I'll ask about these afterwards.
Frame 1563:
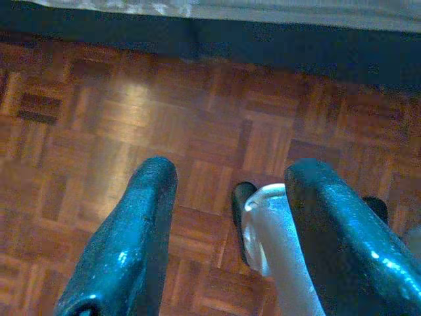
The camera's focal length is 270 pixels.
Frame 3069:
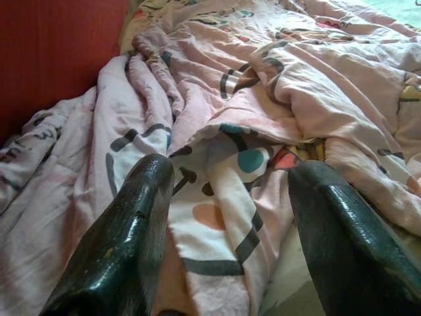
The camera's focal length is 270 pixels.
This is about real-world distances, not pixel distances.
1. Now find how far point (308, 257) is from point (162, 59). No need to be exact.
55 cm.
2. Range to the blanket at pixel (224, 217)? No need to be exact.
22 cm.
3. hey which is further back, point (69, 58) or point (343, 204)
Point (69, 58).
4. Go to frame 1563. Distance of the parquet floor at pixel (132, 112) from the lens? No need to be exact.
71 cm.
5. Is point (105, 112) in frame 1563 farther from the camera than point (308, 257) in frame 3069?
Yes.
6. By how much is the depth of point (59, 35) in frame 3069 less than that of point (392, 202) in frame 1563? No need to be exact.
32 cm.
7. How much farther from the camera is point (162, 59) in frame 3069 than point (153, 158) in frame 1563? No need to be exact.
46 cm.
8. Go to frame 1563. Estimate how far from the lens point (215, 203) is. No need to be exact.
67 cm.
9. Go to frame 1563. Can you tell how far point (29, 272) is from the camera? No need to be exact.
71 cm.
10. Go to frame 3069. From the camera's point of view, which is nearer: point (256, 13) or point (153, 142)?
Point (153, 142).
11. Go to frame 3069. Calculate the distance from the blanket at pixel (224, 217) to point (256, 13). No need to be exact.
84 cm.
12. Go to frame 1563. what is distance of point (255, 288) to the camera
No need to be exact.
65 cm.
